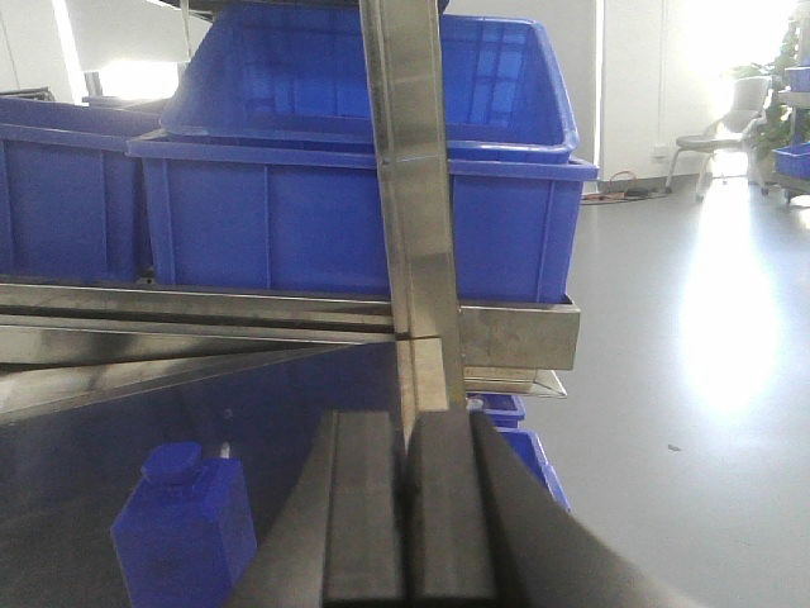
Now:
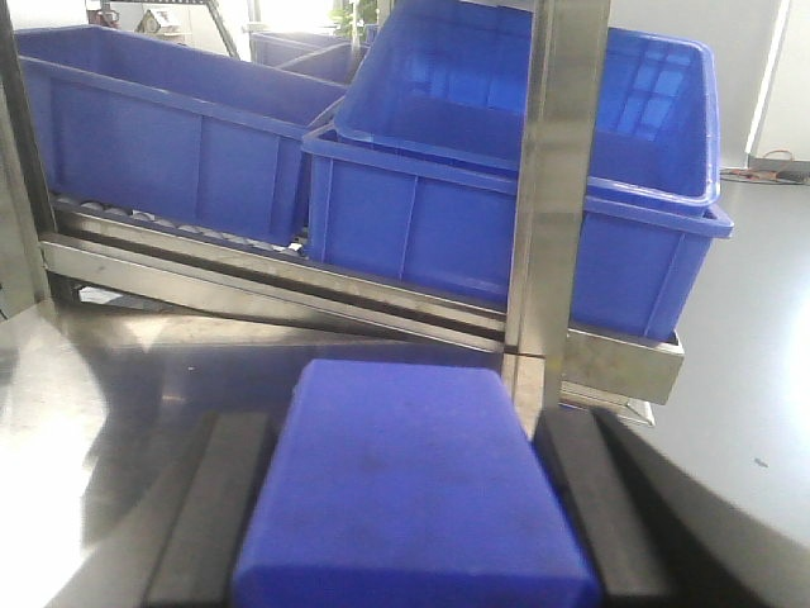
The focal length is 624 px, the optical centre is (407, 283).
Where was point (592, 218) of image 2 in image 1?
[461, 182]
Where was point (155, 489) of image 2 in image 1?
on the gripper
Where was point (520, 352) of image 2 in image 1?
[413, 336]
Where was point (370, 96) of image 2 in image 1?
[204, 101]
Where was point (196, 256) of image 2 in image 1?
[16, 304]
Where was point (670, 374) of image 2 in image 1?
[570, 335]
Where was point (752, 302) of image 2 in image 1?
[630, 304]
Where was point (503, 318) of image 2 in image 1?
[389, 310]
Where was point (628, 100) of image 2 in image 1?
[475, 88]
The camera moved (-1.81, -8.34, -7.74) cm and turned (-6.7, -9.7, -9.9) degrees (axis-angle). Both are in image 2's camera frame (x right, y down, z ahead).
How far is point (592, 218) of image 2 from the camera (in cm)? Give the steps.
Same point in image 1: (461, 182)
Lens distortion: small
Without the rotation = (461, 182) rotated by (6.7, 9.7, 9.9) degrees = (597, 122)
Shift in y = 122 - 218 = -96 px
Pixels from centre = 122 - 283 = -161 px
Depth = (focal length * move down - pixels from centre * move ahead) / shift = (624 * (-8.34) - (-161) * (-7.74)) / (-96) = (-5204.16 - 1246.14) / (-96) = -6450.3 / (-96) = 67.2 cm
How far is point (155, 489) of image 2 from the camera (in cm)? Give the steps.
Same point in image 1: it moves with the camera, so can't triangulate
Depth ≈ 8.8 cm
